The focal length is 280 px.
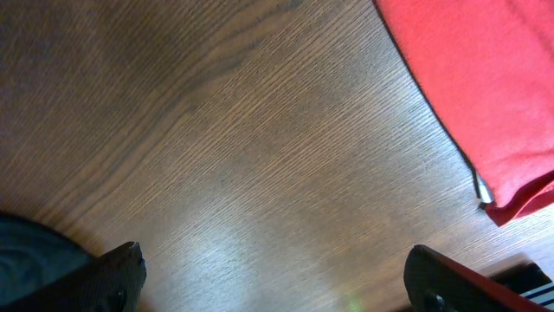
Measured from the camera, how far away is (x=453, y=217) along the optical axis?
0.788ft

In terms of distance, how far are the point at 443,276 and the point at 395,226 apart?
184 mm

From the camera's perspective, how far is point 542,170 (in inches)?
7.92

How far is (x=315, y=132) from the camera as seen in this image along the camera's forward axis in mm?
202

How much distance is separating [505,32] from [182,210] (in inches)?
10.11

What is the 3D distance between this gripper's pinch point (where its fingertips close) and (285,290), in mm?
228

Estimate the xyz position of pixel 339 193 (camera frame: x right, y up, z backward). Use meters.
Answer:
(0.053, -0.032, -0.229)

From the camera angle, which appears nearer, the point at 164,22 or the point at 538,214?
the point at 164,22

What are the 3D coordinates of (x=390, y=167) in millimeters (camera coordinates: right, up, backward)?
(90, -10, -216)

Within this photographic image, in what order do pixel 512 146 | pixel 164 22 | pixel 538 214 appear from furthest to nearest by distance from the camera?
1. pixel 538 214
2. pixel 512 146
3. pixel 164 22

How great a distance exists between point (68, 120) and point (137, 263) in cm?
16.4

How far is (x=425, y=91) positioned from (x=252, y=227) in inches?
6.81

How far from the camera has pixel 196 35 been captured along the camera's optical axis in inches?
6.75

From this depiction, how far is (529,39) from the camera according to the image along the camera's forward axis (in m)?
0.16

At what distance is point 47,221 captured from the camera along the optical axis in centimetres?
25.4

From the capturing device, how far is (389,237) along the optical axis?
25.3 centimetres

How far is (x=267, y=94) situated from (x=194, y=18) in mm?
63

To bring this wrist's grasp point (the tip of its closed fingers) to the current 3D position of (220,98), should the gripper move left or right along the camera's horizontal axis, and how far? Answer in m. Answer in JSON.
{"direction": "left", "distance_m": 0.037}

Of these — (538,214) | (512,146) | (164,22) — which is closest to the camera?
(164,22)

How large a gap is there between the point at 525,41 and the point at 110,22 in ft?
0.81

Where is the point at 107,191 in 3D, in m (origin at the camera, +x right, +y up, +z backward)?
(-0.140, -0.030, -0.235)

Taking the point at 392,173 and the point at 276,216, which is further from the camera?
the point at 276,216

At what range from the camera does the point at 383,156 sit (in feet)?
0.69

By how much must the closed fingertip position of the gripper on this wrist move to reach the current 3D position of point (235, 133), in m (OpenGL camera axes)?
(-0.028, 0.050, -0.110)

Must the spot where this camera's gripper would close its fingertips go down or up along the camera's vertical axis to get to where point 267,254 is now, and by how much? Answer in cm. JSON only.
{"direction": "down", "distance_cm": 6.0}

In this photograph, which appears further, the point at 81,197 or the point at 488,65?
the point at 81,197

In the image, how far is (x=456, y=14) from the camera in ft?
0.51
